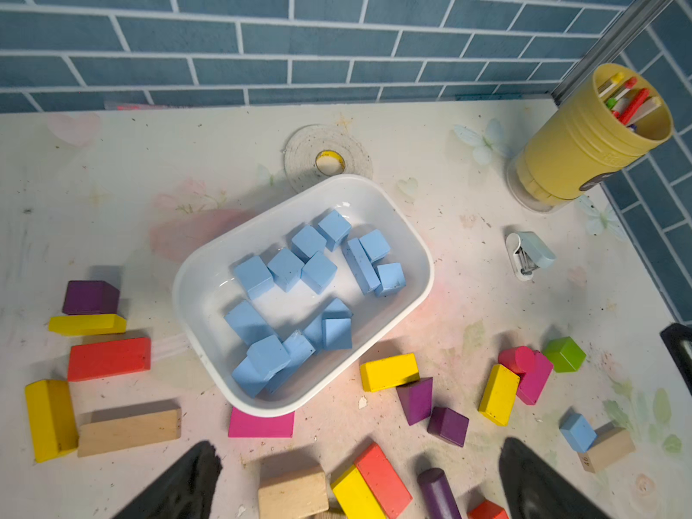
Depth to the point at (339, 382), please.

I'd estimate 31.7 centimeters.

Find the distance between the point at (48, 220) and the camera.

Roughly 32.2 centimeters.

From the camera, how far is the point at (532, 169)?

41.3 centimeters, roughly.

